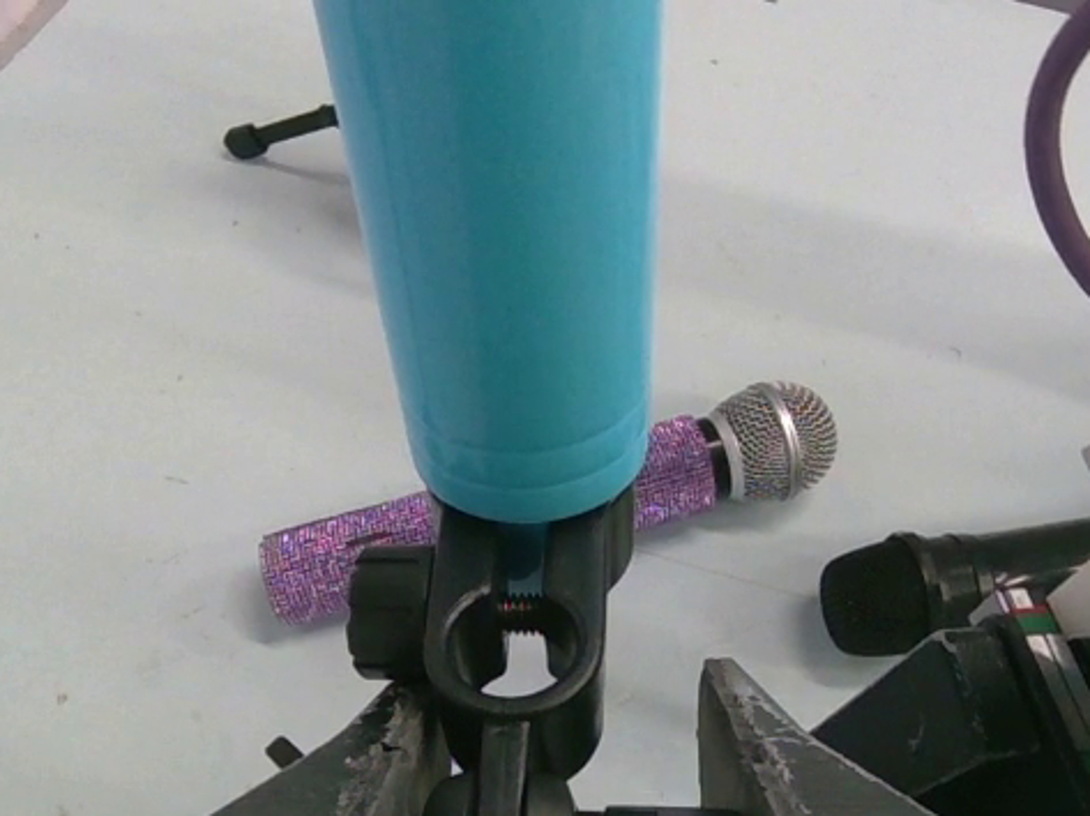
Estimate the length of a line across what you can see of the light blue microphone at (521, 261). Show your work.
True size: about 2.9 cm
Edges: (372, 261), (653, 261)
Size in the image = 653 - 372 = 281 px
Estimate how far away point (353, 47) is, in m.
0.084
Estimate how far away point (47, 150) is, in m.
0.529
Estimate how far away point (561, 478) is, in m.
0.118
